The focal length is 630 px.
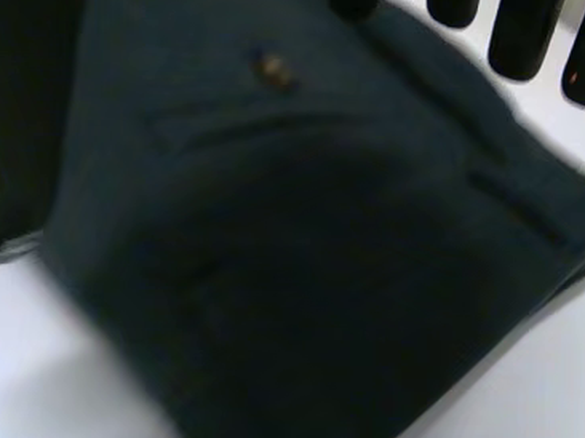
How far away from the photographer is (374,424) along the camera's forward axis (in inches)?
7.19

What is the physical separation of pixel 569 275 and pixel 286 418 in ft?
0.501

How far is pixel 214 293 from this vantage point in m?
0.199

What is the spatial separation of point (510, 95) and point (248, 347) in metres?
0.289

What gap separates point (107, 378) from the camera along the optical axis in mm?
171

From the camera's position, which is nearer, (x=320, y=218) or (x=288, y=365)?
(x=288, y=365)

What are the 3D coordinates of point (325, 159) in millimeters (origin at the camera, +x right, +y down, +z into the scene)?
(13, -23, 246)

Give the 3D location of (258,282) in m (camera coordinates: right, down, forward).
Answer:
(-0.011, 0.021, 0.208)

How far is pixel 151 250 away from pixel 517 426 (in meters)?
0.131

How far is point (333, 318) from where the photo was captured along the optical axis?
20.5cm

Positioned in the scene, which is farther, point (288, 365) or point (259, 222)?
point (259, 222)

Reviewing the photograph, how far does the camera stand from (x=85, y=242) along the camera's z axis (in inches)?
7.78

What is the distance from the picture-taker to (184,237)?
204 millimetres

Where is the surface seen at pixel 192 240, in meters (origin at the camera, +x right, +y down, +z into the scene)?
(-0.032, 0.007, 0.205)

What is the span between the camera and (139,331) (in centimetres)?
18.4

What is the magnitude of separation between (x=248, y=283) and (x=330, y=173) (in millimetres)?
60

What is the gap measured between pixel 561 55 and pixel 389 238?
0.360 m

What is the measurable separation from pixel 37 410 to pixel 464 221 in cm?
16.5

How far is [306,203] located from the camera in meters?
0.238

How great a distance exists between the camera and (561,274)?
254 mm
